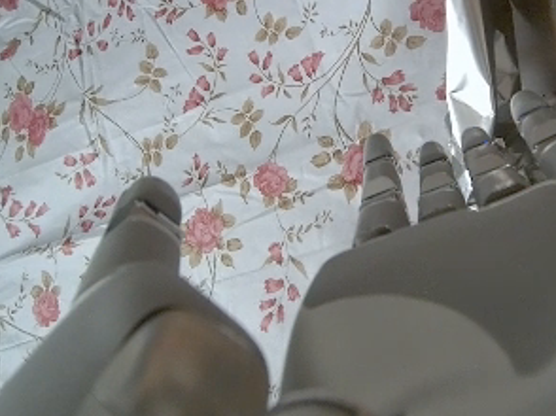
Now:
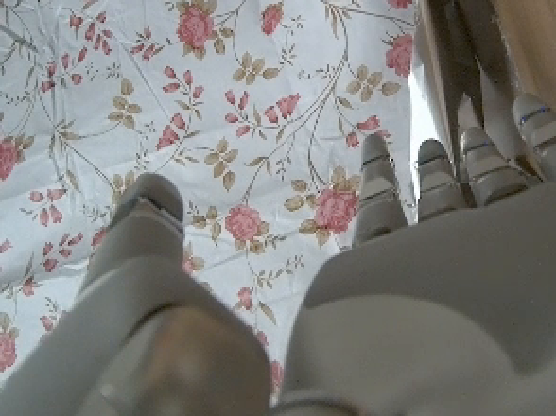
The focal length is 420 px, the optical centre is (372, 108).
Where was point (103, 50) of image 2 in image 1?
[127, 15]
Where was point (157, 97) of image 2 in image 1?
[182, 60]
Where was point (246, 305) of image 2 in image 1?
[277, 259]
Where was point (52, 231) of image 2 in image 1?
[86, 194]
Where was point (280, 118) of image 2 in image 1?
[305, 76]
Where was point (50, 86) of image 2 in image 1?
[77, 53]
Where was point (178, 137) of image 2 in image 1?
[204, 98]
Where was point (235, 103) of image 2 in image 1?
[259, 63]
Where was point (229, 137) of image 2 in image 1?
[254, 97]
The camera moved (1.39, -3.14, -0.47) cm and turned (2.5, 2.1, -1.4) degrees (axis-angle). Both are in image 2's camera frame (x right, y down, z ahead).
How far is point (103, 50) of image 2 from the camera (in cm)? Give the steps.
Same point in image 1: (127, 15)
Lens distortion: small, but non-square pixels can throw off triangulation
Estimated depth ≈ 65.8 cm
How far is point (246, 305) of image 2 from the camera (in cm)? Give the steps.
Same point in image 1: (277, 259)
Lens distortion: small, but non-square pixels can throw off triangulation
Estimated depth ≈ 55.2 cm
